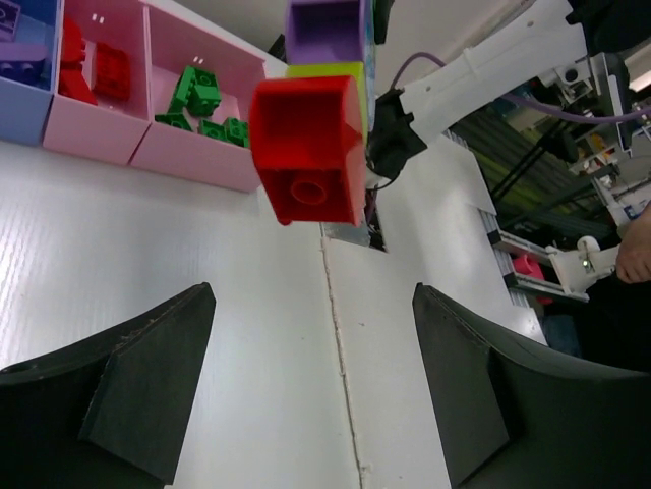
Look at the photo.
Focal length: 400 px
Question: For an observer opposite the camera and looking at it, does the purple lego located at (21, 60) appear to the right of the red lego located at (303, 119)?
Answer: Yes

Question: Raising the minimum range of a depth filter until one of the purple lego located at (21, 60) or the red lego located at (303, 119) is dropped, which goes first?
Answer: The red lego

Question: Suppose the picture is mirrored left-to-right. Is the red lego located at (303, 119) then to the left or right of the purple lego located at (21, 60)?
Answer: Left

